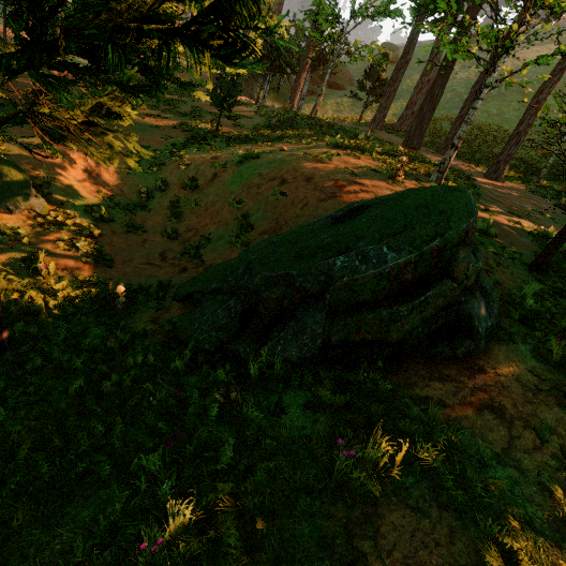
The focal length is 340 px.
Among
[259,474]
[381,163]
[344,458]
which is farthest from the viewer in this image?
[381,163]

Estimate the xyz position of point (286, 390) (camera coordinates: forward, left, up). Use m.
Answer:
(4.65, -0.05, -1.42)

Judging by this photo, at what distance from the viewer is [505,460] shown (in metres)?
3.76

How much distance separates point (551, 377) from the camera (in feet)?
15.3

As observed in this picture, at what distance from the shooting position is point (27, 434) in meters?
4.72

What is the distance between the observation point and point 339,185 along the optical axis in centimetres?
977

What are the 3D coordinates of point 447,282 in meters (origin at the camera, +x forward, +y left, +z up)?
(4.56, -2.20, 0.02)

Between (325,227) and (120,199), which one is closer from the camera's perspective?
(325,227)

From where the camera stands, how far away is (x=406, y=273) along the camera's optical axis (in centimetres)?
426

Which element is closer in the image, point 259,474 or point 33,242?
point 259,474

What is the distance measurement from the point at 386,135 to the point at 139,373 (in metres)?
21.8

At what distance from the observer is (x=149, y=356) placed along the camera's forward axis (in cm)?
609

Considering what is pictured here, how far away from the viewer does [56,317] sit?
24.4 ft

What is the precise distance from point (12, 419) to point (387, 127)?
30782mm

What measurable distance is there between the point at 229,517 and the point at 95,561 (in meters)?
1.12

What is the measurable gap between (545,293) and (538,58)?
688 centimetres

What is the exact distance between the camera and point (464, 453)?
3796 millimetres

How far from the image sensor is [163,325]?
23.6 ft

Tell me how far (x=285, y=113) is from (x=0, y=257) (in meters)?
21.8

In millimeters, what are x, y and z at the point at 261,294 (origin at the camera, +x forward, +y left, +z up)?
(5097, 323, -151)

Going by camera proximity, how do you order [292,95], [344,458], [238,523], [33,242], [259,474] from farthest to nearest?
[292,95]
[33,242]
[259,474]
[344,458]
[238,523]

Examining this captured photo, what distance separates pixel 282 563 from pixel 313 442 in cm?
108

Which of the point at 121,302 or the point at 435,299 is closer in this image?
the point at 435,299
